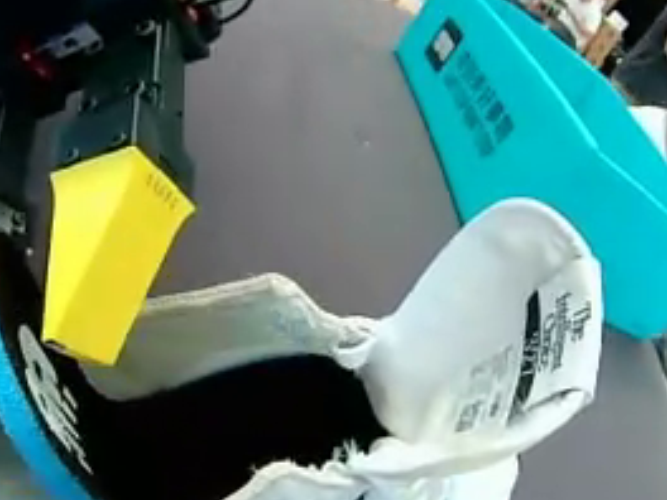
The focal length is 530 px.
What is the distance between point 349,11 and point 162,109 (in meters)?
0.653

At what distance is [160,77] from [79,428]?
0.083 meters

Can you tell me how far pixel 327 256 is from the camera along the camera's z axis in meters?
0.339

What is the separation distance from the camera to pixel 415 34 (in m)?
0.613

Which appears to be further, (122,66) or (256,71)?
(256,71)

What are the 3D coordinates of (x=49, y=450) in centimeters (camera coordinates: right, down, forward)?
(-5.1, 3.7, 8.2)

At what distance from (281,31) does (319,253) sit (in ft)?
1.020

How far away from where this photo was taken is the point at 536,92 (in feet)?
1.321

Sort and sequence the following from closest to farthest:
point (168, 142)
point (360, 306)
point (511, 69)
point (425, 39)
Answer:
point (168, 142)
point (360, 306)
point (511, 69)
point (425, 39)

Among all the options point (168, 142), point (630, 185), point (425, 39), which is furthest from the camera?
point (425, 39)

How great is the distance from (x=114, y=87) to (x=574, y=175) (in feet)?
1.100

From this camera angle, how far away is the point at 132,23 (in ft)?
0.410

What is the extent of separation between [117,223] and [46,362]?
0.032m

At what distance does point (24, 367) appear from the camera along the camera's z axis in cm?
8.4

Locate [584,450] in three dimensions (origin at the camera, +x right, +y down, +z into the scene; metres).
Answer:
(0.208, 0.146, 0.369)

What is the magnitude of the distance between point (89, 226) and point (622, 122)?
0.739 meters

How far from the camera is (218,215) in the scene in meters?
0.312

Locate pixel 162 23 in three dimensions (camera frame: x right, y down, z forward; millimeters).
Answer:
(-41, -61, 126)

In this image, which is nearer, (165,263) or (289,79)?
(165,263)

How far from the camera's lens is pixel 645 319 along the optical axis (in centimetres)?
51.1

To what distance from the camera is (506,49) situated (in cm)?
44.8

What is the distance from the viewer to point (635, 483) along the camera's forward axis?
389 mm

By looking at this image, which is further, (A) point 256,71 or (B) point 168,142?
(A) point 256,71
